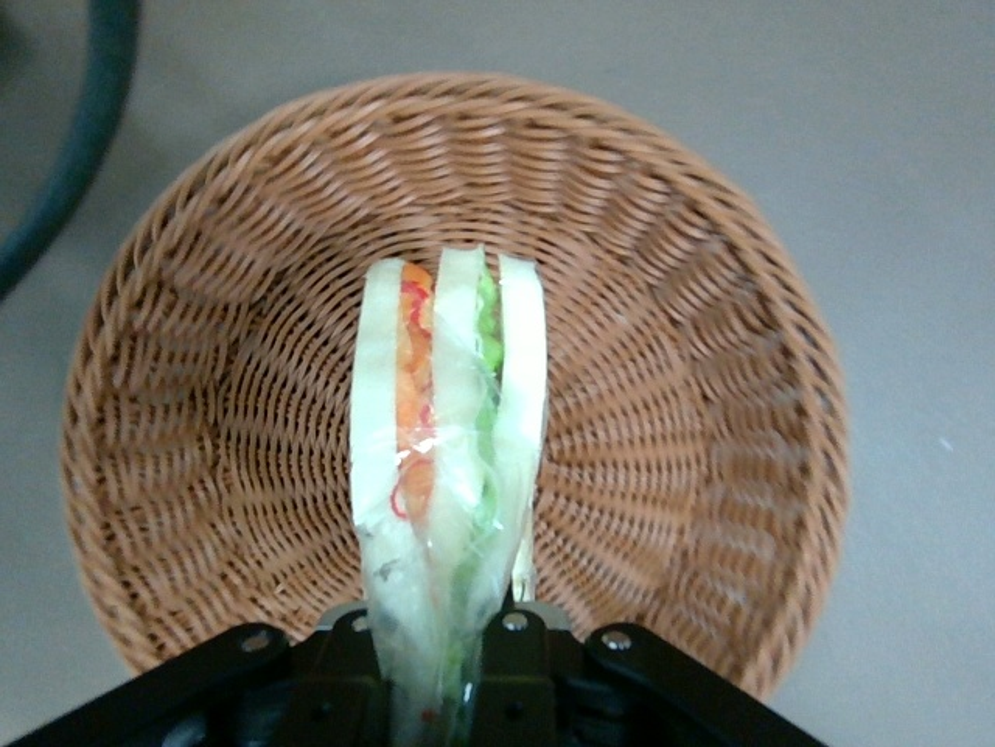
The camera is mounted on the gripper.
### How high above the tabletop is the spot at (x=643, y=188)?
Measured up from the tabletop, the spot at (x=643, y=188) is at 4.7 centimetres.

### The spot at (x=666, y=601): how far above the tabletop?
Relative to the tabletop, the height of the spot at (x=666, y=601) is 2.1 centimetres.

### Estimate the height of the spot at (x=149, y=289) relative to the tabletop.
Measured up from the tabletop, the spot at (x=149, y=289) is at 4.8 centimetres.

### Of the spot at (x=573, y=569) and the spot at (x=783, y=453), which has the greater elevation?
Of the spot at (x=573, y=569) and the spot at (x=783, y=453), the spot at (x=783, y=453) is higher.

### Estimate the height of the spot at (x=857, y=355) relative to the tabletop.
Relative to the tabletop, the height of the spot at (x=857, y=355) is 0.0 centimetres.

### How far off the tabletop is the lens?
The camera is 27.3 centimetres above the tabletop.

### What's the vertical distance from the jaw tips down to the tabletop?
The tool tip's height over the tabletop is 11.6 centimetres.

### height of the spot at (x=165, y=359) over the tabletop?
Relative to the tabletop, the height of the spot at (x=165, y=359) is 3.4 centimetres.

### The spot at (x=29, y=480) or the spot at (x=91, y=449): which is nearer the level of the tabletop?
The one that's lower is the spot at (x=29, y=480).

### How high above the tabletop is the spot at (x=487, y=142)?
Relative to the tabletop, the height of the spot at (x=487, y=142) is 4.1 centimetres.

